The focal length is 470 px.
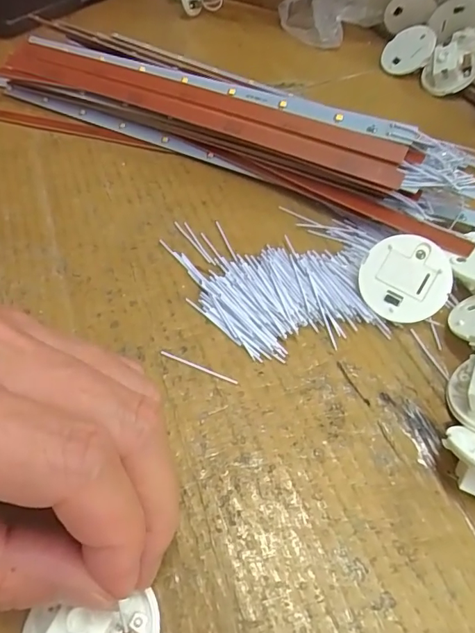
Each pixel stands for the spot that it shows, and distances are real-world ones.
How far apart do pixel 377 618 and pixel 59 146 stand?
29.6cm

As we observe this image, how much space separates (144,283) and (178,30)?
291mm

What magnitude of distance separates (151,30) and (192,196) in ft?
0.81

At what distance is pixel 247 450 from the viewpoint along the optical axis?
179 mm

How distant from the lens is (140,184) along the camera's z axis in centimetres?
27.3

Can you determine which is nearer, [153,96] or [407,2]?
[153,96]

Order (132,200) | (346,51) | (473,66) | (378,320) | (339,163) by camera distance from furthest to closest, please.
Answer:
(346,51) → (473,66) → (132,200) → (339,163) → (378,320)

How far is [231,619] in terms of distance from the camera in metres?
0.15

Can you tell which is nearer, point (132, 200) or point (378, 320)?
point (378, 320)

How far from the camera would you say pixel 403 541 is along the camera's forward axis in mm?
160

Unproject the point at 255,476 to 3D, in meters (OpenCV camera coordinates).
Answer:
(0.006, 0.058, 0.172)

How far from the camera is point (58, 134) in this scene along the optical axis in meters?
0.30

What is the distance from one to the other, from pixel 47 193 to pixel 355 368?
19.6 cm

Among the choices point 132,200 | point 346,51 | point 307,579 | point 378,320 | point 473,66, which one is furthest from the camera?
point 346,51

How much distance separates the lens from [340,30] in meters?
0.37

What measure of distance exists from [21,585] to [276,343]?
12.5 centimetres

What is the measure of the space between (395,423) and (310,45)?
31.9 centimetres

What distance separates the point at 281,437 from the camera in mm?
182

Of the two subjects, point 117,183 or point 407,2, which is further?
point 407,2

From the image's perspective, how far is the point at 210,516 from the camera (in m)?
0.16

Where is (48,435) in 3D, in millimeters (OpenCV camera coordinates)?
(-43, 27, 107)

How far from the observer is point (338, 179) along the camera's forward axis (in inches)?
9.45

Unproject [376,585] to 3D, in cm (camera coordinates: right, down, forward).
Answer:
(4.4, 8.6, 15.2)
